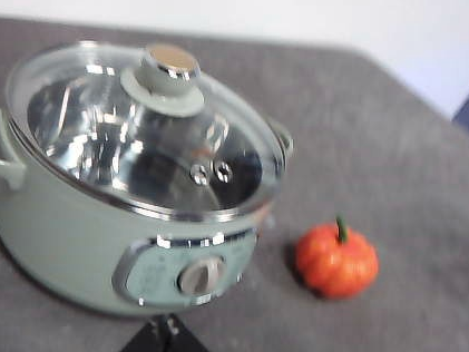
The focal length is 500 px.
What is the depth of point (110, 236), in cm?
35.8
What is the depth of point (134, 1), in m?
0.890
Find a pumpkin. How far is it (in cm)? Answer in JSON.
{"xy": [338, 262], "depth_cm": 50.7}
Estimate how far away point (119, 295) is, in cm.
39.5
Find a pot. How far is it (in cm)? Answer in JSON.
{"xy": [78, 240], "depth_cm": 37.0}
